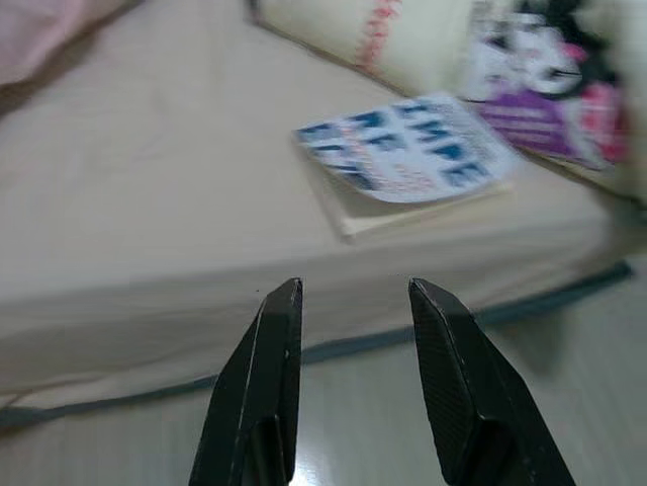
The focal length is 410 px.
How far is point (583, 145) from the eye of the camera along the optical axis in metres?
0.457

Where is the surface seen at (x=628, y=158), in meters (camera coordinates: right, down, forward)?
(0.337, -0.086, 0.452)

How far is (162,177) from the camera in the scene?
437mm

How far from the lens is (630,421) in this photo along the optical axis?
82.3 centimetres

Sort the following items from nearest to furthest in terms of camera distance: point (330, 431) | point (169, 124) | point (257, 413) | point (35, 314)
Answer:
point (257, 413) → point (35, 314) → point (169, 124) → point (330, 431)

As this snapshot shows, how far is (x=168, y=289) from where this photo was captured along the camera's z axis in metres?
0.404

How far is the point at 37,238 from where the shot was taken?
1.278 ft

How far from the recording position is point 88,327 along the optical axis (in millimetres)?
417

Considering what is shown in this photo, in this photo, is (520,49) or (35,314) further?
(520,49)

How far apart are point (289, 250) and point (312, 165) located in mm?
107

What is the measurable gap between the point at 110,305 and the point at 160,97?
25.0 centimetres

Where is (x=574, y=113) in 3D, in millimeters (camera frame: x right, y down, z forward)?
(279, -135, 453)

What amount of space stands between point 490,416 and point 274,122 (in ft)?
1.525

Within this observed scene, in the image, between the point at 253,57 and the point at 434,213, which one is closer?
the point at 434,213

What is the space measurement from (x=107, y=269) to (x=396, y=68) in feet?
1.333

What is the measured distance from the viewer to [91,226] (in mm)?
402

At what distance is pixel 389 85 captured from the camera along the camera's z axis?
1.779ft

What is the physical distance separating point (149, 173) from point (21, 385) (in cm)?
29.3

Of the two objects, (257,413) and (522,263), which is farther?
(522,263)

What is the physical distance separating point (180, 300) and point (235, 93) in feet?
0.855

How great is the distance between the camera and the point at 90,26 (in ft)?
1.751

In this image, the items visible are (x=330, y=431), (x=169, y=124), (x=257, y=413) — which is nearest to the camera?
(x=257, y=413)

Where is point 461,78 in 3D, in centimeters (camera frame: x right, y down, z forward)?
(16.9, -19.2, 49.9)
